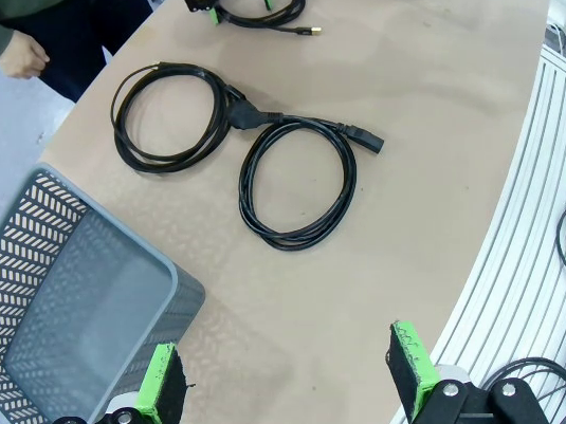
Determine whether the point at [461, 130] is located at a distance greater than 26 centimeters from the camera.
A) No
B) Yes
B
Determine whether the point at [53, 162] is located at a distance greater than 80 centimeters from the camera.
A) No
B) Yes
A
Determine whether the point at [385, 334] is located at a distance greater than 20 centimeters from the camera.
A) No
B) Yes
B
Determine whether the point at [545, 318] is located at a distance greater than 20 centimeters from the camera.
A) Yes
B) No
A
